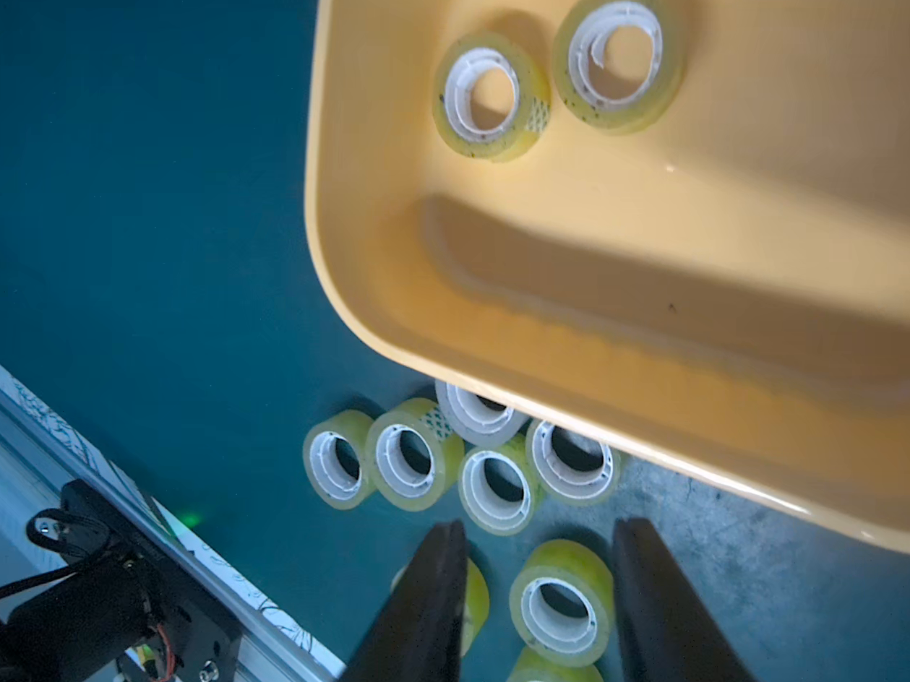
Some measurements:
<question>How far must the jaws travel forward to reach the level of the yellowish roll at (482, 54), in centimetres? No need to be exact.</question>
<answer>15 centimetres</answer>
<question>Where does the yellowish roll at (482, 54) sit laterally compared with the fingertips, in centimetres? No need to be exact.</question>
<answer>2 centimetres to the left</answer>
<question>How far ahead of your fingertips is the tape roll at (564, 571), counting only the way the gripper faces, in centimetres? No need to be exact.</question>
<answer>8 centimetres</answer>
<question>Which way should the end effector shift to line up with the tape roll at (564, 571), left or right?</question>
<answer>right</answer>
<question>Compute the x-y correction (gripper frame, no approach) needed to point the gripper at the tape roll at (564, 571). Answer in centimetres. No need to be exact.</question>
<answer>2 centimetres to the right, then 12 centimetres down</answer>
